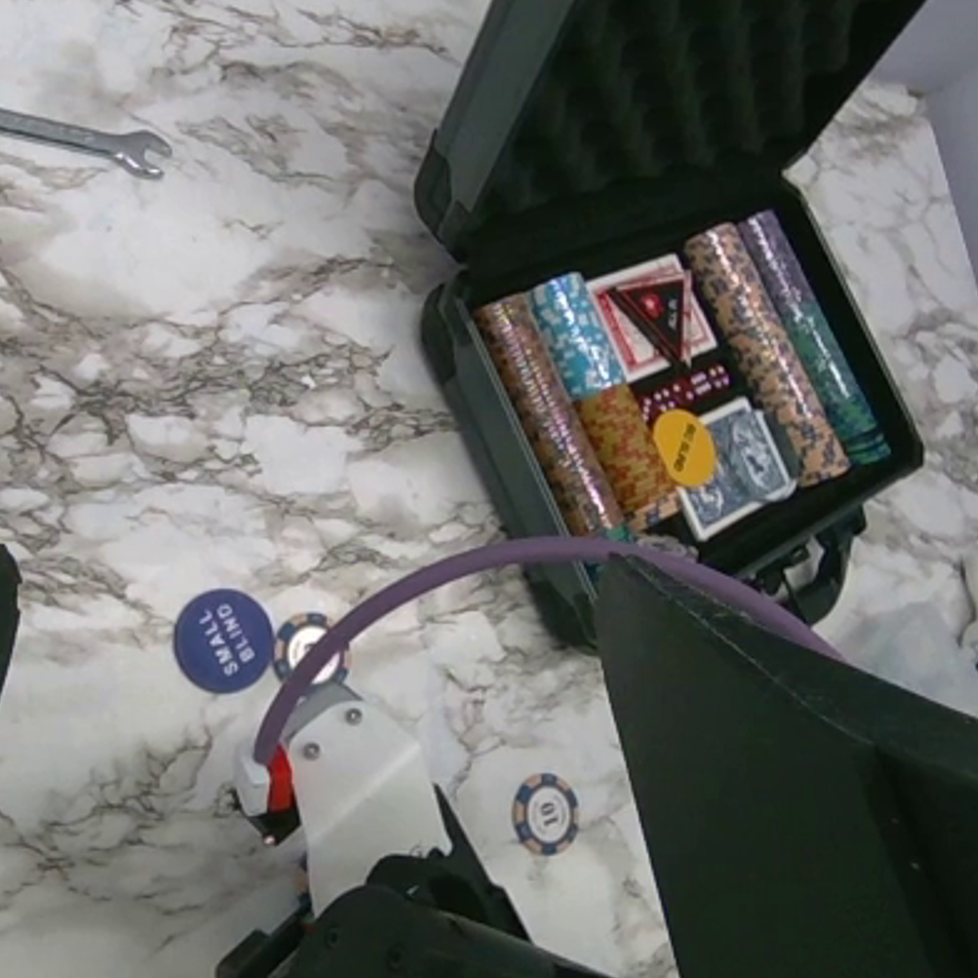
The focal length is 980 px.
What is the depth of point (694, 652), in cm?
11.0
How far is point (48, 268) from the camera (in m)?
0.46
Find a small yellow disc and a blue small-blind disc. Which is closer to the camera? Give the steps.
Small yellow disc: pixel (684, 445), depth ≈ 57.8 cm
Blue small-blind disc: pixel (225, 629), depth ≈ 45.4 cm
Compare the depths: 45.4 < 57.8
Closer to the camera: blue small-blind disc
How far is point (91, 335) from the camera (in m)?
0.47
